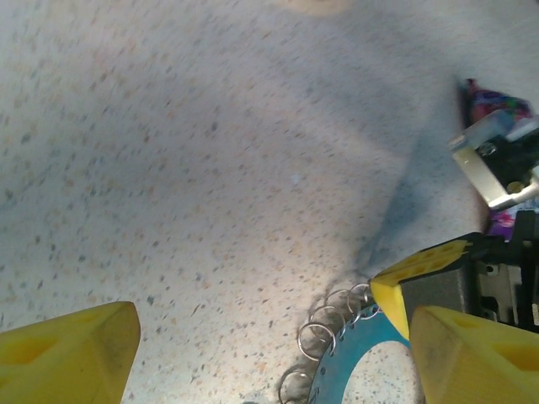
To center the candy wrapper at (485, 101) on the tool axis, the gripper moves 215 millimetres to the right and 13 millimetres up.
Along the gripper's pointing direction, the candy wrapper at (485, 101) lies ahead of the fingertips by 279 millimetres.
